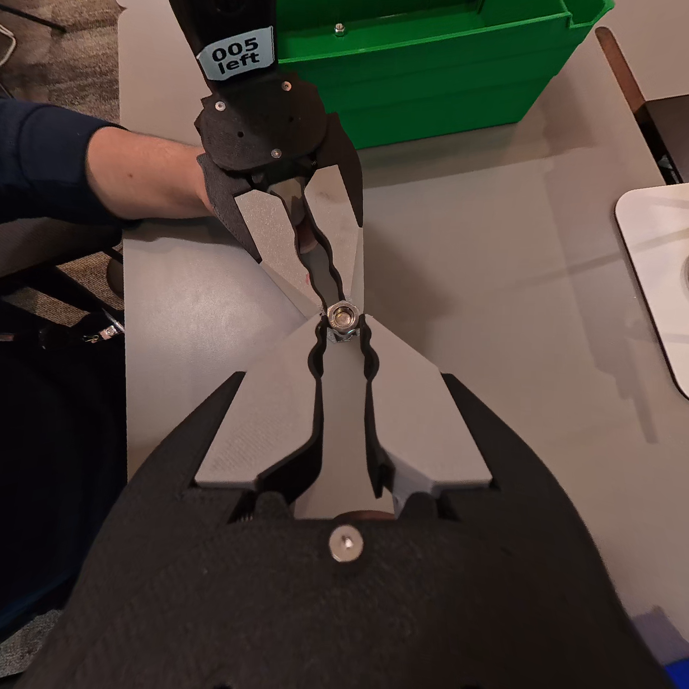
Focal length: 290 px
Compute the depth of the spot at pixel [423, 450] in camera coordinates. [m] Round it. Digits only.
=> 0.07
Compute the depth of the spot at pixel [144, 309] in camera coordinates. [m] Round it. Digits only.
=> 0.29
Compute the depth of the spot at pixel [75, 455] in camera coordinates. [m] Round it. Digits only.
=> 0.30
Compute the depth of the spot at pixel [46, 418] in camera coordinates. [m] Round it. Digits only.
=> 0.28
